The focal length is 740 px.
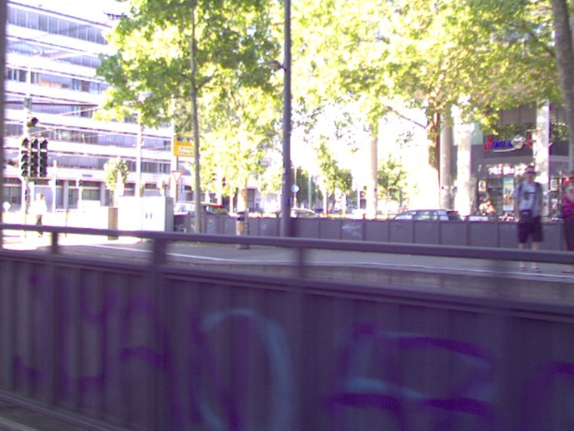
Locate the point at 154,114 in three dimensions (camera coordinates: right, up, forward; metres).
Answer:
(-4.40, 3.25, 24.33)

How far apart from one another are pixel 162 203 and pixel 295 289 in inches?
442

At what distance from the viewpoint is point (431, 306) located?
11.0m

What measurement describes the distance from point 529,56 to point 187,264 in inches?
979

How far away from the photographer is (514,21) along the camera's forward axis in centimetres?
3268

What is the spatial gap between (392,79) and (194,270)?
2280 cm

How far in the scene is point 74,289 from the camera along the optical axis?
12.6 metres

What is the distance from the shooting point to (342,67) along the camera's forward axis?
32.9 meters

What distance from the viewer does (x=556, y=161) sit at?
183 ft

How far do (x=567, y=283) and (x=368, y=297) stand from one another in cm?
299

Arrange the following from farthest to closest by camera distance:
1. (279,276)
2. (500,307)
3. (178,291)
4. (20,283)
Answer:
(279,276), (20,283), (178,291), (500,307)

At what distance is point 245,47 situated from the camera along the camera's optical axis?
22835mm

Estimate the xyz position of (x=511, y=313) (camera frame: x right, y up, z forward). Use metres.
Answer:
(3.05, -1.29, 10.32)

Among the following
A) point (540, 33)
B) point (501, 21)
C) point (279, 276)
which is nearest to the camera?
point (279, 276)

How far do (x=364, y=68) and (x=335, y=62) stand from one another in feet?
9.46

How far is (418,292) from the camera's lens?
42.3 ft

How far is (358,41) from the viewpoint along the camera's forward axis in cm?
3488

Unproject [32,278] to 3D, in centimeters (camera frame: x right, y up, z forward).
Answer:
(-492, -117, 1415)

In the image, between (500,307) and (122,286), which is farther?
(122,286)

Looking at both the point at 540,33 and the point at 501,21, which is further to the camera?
the point at 540,33

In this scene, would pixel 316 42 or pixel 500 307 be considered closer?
pixel 500 307

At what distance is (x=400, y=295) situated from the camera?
12443 millimetres

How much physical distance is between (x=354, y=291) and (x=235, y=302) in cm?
276
